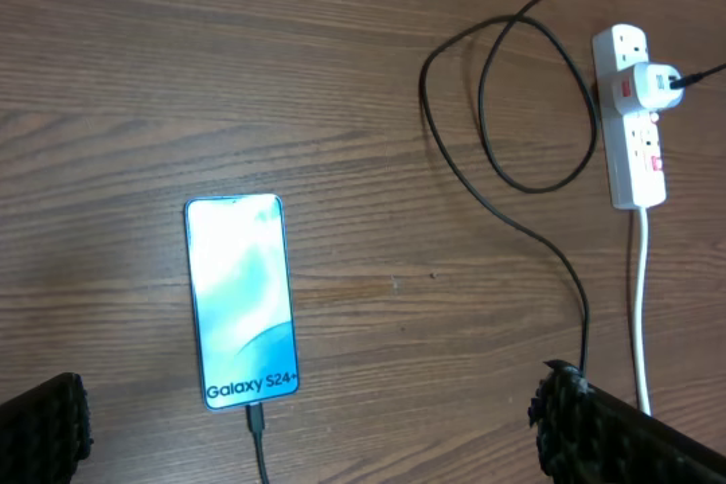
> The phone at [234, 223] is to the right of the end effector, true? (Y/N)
N.
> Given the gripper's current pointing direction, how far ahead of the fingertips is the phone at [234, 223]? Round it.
0.24 m.
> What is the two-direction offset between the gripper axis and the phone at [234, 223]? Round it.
Left: 0.05 m and down: 0.06 m.
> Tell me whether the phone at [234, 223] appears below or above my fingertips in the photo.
Above.
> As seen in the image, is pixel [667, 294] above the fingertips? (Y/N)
Y.
